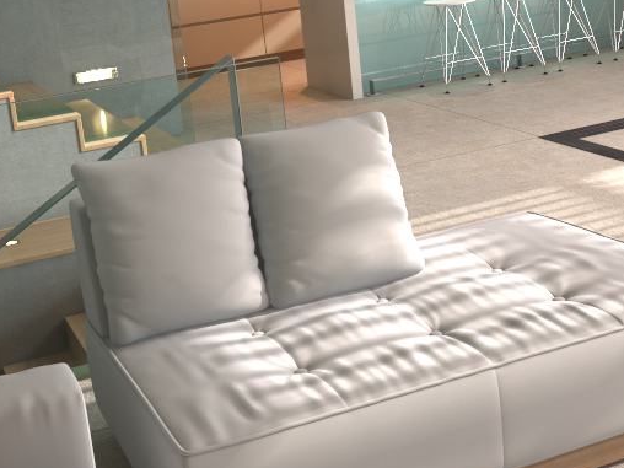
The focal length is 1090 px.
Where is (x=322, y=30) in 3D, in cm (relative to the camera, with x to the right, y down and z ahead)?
(8, -151, 794)

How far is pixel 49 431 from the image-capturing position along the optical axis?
2279mm

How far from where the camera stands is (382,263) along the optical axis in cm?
317

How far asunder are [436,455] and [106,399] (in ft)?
3.18

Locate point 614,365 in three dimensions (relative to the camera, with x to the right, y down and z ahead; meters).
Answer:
(0.75, 0.32, 2.79)

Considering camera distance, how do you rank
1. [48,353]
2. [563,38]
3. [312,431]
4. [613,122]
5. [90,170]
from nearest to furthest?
[312,431] → [90,170] → [48,353] → [613,122] → [563,38]

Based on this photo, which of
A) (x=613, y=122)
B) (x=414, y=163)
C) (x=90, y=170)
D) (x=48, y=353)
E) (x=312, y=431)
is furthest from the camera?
(x=613, y=122)

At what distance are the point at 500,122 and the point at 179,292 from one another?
4.08 meters

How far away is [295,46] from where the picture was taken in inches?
380

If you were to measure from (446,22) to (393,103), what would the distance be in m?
0.70

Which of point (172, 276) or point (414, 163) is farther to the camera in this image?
point (414, 163)

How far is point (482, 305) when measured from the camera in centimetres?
297

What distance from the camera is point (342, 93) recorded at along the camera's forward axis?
7.88 metres

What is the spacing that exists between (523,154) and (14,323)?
3.24 metres

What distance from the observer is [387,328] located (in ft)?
9.47

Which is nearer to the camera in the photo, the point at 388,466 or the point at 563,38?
the point at 388,466

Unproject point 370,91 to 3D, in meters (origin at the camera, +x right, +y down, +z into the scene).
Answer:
(0.42, -1.03, 7.84)

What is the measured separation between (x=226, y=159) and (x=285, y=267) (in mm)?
347

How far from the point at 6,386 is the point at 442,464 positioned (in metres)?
1.03

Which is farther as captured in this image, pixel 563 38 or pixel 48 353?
pixel 563 38

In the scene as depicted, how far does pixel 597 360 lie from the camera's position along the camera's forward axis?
9.06 feet

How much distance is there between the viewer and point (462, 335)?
9.18 ft

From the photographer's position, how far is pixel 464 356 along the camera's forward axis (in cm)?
268
